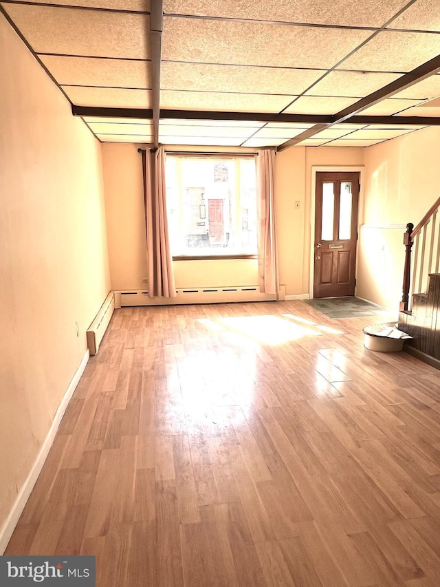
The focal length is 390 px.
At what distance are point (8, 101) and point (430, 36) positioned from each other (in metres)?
2.61

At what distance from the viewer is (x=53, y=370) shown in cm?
290

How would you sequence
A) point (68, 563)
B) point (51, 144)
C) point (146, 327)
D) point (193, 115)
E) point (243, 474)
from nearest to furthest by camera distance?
point (68, 563) < point (243, 474) < point (51, 144) < point (193, 115) < point (146, 327)

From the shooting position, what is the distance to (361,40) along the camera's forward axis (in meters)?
2.57

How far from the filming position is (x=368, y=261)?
6781 mm

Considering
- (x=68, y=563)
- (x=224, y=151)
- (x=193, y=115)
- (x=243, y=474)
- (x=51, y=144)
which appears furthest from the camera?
(x=224, y=151)

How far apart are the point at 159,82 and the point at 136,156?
135 inches

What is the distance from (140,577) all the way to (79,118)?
14.4 feet

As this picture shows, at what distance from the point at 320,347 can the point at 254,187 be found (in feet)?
10.9

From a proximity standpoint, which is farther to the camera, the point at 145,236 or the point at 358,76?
the point at 145,236

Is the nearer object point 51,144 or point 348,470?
point 348,470

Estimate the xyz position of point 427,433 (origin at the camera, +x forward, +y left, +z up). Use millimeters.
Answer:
(2771, -1456, -985)

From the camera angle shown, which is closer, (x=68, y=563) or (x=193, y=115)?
(x=68, y=563)

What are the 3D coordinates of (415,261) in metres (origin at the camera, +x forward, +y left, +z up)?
(4.58, -2.27, 0.37)

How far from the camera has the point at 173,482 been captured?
230 cm

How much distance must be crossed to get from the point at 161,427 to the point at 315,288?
4.91 meters

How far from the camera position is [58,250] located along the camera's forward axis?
10.5 feet

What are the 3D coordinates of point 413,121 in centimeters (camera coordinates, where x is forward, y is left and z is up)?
(461, -226, 201)

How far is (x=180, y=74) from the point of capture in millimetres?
3131

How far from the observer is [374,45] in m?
2.64

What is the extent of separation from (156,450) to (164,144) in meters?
5.00

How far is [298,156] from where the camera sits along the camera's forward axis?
668cm

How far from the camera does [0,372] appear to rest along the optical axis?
1907mm
